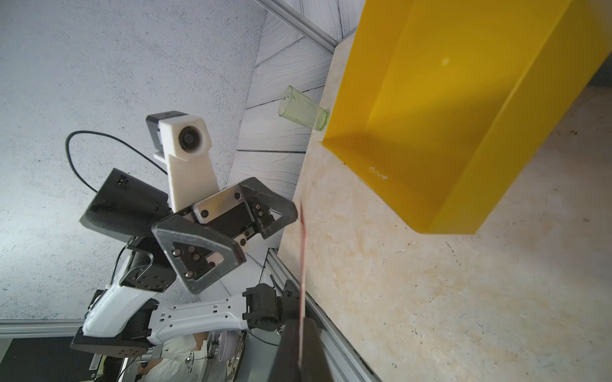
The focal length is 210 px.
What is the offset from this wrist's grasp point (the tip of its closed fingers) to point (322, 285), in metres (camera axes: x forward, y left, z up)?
(0.416, -0.046, -0.134)

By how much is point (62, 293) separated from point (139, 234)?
1.940 ft

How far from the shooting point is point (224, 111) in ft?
2.258

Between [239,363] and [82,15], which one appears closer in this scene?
[82,15]

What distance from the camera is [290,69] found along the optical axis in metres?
0.728

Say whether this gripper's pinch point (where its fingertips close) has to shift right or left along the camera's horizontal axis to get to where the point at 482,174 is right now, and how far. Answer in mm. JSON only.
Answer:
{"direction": "right", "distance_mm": 108}

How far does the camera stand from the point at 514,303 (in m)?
0.227

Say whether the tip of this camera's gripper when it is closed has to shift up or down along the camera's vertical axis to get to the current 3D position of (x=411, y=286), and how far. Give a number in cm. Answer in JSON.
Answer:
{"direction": "down", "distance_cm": 7.0}

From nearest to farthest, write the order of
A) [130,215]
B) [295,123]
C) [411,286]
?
[130,215], [411,286], [295,123]

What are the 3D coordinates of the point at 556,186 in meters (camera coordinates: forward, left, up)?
(0.220, -0.261, 0.015)

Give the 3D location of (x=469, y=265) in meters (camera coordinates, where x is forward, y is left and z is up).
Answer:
(0.269, -0.210, -0.074)

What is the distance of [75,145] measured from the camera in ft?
1.735

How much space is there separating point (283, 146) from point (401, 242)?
532 millimetres

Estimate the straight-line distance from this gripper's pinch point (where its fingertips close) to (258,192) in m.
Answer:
0.148

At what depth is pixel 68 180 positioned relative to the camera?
1.748 feet

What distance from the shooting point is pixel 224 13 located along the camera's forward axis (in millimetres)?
639

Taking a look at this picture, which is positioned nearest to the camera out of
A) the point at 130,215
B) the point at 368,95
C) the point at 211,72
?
the point at 130,215

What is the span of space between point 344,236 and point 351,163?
27.7cm

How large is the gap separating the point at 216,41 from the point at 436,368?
86.2 cm

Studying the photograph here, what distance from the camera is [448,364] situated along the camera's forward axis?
26.6cm

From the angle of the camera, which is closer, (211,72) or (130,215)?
(130,215)

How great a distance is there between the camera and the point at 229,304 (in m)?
0.480

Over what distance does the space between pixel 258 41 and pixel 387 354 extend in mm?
841

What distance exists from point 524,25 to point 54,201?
33.85 inches

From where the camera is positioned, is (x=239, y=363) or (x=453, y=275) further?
(x=239, y=363)

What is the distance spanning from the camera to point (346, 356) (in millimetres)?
401

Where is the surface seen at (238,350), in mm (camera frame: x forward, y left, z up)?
(808, 239, -522)
